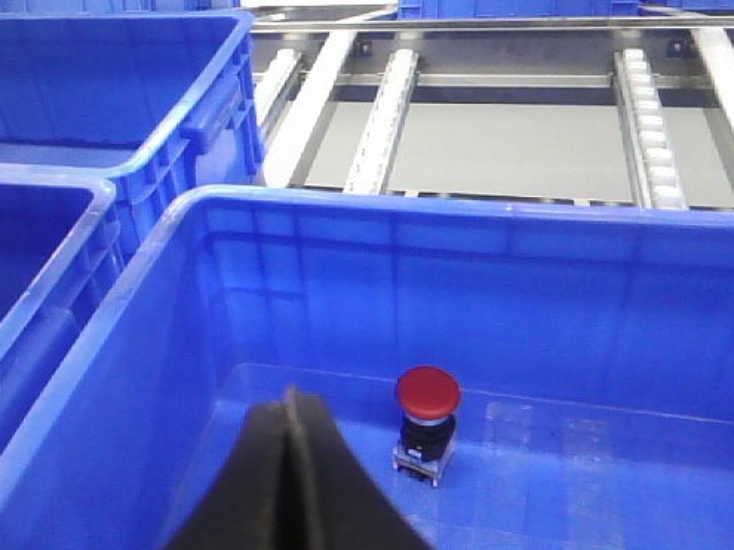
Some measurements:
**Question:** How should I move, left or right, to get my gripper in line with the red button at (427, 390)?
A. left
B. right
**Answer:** B

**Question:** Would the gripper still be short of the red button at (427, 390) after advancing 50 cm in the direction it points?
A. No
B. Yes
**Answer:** A

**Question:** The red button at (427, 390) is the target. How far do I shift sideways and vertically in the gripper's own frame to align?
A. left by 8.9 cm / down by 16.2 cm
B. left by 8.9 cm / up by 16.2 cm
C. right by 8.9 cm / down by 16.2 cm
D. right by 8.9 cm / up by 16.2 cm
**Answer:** C

